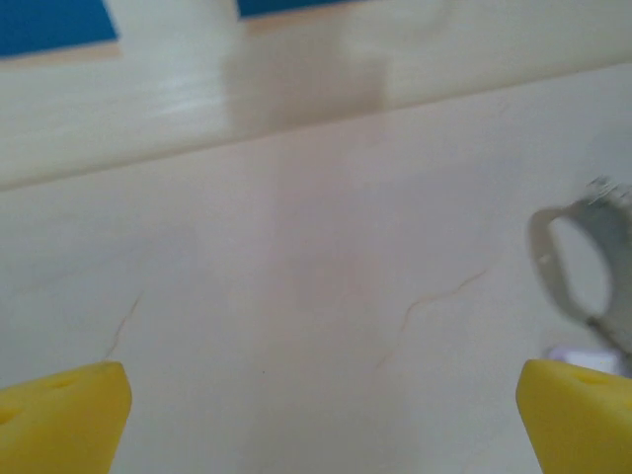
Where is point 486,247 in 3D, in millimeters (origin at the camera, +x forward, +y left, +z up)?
(311, -136, -9)

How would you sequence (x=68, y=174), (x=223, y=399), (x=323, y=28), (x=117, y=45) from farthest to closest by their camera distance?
(x=68, y=174) → (x=323, y=28) → (x=117, y=45) → (x=223, y=399)

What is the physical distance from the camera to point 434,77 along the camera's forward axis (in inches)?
19.86

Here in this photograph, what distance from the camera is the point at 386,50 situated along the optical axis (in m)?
0.467

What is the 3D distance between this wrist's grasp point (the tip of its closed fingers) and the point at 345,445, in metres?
0.146

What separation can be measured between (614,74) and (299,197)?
466 mm

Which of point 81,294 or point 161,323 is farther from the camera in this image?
point 81,294

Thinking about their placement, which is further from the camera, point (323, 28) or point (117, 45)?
point (323, 28)

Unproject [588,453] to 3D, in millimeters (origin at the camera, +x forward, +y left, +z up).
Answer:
(71, -50, -40)

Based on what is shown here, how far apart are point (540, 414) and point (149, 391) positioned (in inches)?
9.20

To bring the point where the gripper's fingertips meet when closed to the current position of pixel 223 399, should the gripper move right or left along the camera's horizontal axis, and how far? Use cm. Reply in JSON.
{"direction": "left", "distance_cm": 5.9}

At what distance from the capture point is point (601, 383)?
0.245 feet

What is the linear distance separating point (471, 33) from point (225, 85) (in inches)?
12.20

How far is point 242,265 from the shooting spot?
0.322 meters

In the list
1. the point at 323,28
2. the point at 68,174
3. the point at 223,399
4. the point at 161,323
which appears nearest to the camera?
the point at 223,399

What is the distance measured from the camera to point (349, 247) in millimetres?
325

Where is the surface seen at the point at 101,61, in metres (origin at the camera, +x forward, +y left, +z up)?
(0.403, 0.226, 0.183)

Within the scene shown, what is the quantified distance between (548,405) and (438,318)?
0.190 m

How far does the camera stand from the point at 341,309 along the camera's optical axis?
0.280 m

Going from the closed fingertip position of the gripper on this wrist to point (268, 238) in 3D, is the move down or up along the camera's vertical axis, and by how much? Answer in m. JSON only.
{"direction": "up", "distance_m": 0.033}

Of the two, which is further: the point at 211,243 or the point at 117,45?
the point at 117,45

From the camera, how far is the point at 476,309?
0.270 m

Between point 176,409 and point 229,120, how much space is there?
34.5 cm

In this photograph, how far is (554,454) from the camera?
0.081 m

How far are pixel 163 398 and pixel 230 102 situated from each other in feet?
1.122

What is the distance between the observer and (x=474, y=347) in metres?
0.249

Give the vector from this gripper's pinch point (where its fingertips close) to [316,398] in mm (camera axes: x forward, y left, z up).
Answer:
(141, 2, -63)
